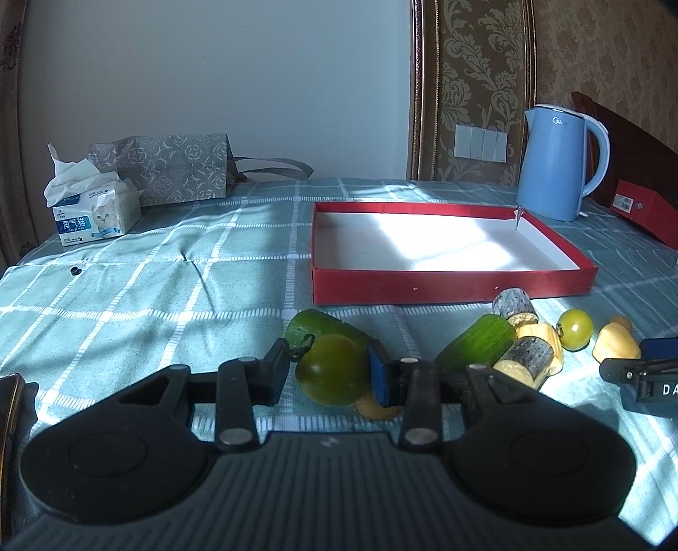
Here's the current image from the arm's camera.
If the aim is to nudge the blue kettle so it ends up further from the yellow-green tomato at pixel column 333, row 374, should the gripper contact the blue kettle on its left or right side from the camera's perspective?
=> Left.
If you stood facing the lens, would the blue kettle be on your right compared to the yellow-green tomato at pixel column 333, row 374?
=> No.
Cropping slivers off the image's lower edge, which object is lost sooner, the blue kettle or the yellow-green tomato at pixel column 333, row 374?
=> The yellow-green tomato.
